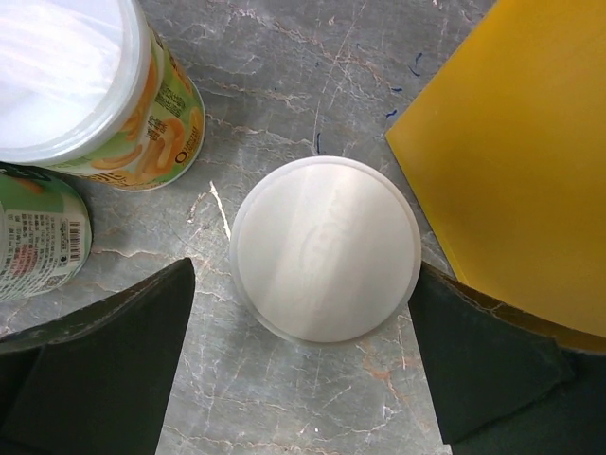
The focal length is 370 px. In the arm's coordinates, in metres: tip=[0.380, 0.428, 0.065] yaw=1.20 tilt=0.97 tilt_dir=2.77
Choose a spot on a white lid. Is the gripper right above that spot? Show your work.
White lid: at (325, 248)
Going straight down, the gripper lands at: (298, 270)
Offset right in the image: about 0.009 m
Offset up in the image: about 0.009 m
Image right, in the arm's axes = (cos(yaw), sin(yaw)) = (cos(1.20), sin(1.20)) = (0.362, 0.932)
Image up, in the arm's axes = (-sin(yaw), cos(yaw)) = (-0.932, 0.362)
Move = offset right * image right + offset up * image up = 0.009 * (0.362, 0.932) + 0.009 * (-0.932, 0.362) = (-0.005, 0.012) m
New position = tip + move = (0.380, 0.428) + (-0.005, 0.012) = (0.375, 0.440) m
Distance to move = sqrt((-0.005)^2 + 0.012^2) = 0.013 m
Lined up (within 0.02 m)? 0.013 < 0.02, so yes
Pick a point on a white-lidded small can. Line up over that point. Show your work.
White-lidded small can: at (99, 104)
Going straight down, the gripper lands at: (298, 270)
Offset right in the image: about -0.062 m
Offset up in the image: about 0.053 m
Image right, in the arm's axes = (cos(yaw), sin(yaw)) = (cos(1.20), sin(1.20)) = (0.362, 0.932)
Image up, in the arm's axes = (-sin(yaw), cos(yaw)) = (-0.932, 0.362)
Move = offset right * image right + offset up * image up = -0.062 * (0.362, 0.932) + 0.053 * (-0.932, 0.362) = (-0.072, -0.039) m
New position = tip + move = (0.380, 0.428) + (-0.072, -0.039) = (0.308, 0.389) m
Distance to move = sqrt((-0.072)^2 + (-0.039)^2) = 0.082 m
Lined up before moving (within 0.02 m)? 0.082 >= 0.02, so no
